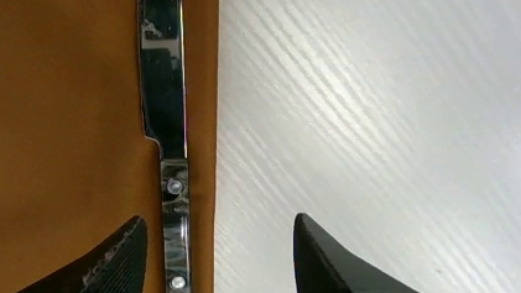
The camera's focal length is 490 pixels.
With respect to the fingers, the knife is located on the left.
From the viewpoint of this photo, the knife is 199 mm away.
